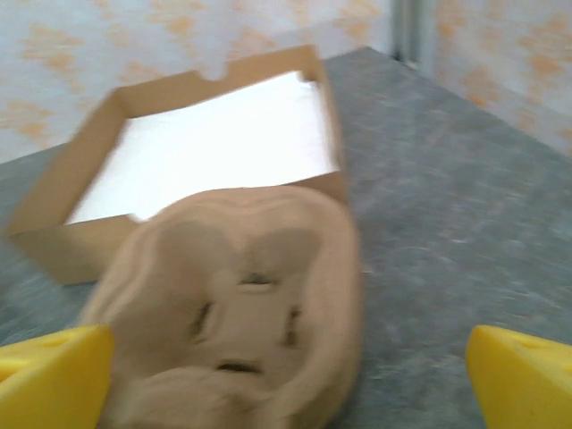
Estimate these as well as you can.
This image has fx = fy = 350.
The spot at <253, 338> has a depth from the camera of 15.2 cm.
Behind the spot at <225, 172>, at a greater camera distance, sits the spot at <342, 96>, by 11.5 cm.
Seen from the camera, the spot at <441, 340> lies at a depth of 16.9 cm.
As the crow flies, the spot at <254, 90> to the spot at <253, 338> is 27.3 cm.
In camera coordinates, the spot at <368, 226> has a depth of 23.2 cm.
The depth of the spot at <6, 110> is 40.6 cm.
